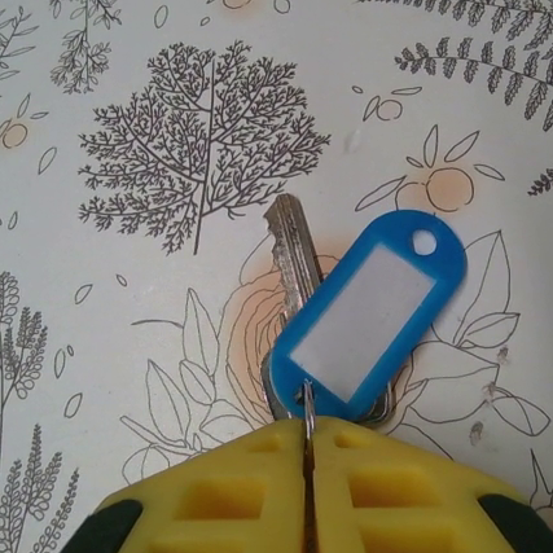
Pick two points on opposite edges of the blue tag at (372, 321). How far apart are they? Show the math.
Real size ≈ 2.2 cm
Endpoints: (322, 284), (411, 350)
Size in pixels = sqrt((411 - 322)^2 + (350 - 284)^2) = 111 px
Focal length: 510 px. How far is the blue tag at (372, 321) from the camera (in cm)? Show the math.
Depth = focal length * real size / size in pixels = 510 * 2.2 / 111 = 10.1 cm
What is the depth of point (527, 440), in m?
0.09
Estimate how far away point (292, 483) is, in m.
0.07
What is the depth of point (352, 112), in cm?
12.1
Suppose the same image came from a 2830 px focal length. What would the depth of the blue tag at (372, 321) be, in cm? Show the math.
Depth = focal length * real size / size in pixels = 2830 * 2.2 / 111 = 56.1 cm
